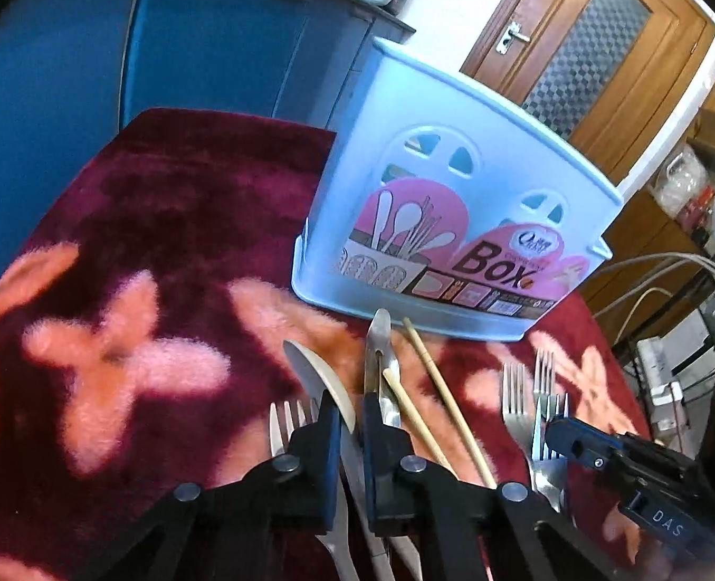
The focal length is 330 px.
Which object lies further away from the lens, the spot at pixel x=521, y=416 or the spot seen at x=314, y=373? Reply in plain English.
Between the spot at pixel x=521, y=416 and the spot seen at x=314, y=373, the one lying at greater depth is the spot at pixel x=521, y=416.
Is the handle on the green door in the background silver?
The handle is silver, but the door is brown rather than green.
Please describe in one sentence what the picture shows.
A robotic gripper is positioned over forks, other metal utensils and chopsticks lying on a dark red flowered cloth, with a light blue plastic box standing behind them.
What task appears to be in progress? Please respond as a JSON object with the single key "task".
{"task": "picking up cutlery, possibly to place it in the plastic box"}
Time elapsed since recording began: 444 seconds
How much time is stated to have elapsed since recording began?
The stated elapsed time is 444 seconds.
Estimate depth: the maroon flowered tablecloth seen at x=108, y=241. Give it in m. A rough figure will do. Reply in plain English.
From the viewpoint of this photo, the maroon flowered tablecloth seen at x=108, y=241 is 0.15 metres away.
